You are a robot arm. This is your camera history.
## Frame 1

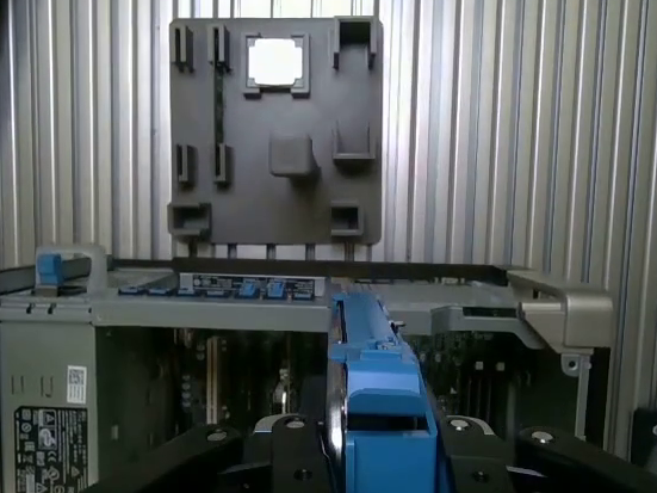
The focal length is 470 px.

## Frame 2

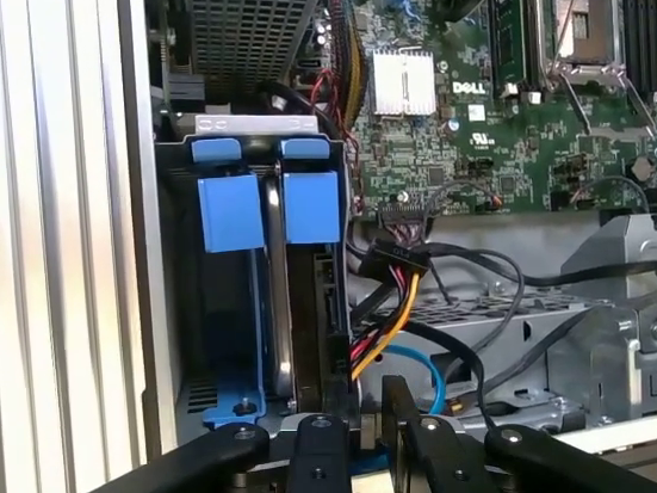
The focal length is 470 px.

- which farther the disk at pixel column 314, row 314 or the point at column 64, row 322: The point at column 64, row 322
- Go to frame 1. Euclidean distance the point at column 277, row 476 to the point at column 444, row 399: 40.1 cm
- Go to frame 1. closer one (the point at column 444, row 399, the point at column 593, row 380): The point at column 593, row 380
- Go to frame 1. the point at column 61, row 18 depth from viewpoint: 46.7 cm
